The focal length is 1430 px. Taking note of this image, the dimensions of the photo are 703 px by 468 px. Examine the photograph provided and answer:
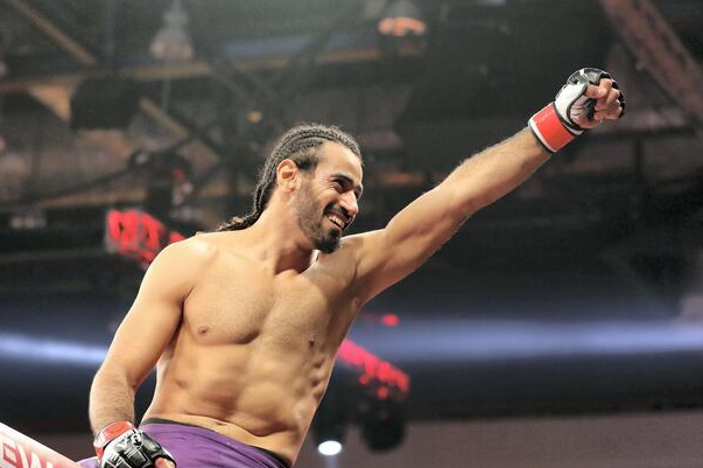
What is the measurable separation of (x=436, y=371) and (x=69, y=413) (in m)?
3.69

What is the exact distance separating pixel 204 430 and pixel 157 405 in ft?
0.52

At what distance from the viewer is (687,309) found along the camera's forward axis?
1031 cm

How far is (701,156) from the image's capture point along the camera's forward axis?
9.49m

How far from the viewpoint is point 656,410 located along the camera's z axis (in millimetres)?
12223

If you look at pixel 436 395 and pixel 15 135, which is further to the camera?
pixel 436 395

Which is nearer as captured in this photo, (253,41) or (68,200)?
(253,41)

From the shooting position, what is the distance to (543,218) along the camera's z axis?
9300 millimetres

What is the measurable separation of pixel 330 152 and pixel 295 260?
0.89ft

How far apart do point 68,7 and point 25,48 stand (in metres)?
0.49

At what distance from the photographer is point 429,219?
3.45m

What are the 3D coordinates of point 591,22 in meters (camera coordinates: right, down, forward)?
(1.31, -1.15, 7.72)

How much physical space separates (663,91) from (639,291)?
3344 mm

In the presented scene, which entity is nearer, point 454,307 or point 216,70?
point 216,70

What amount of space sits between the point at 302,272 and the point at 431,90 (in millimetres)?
4762

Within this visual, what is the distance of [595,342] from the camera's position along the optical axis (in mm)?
11982

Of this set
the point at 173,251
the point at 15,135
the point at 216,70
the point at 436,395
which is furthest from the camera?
the point at 436,395

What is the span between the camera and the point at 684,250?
32.1ft

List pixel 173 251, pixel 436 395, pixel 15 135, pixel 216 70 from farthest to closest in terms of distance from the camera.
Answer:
1. pixel 436 395
2. pixel 15 135
3. pixel 216 70
4. pixel 173 251

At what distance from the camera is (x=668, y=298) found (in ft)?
35.9

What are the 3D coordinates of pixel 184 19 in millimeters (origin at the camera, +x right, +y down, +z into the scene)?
(-943, -1213, 8063)

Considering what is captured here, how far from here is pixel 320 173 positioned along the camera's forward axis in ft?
11.1

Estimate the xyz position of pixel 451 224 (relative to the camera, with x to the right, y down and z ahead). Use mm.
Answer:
(243, -23, 3455)
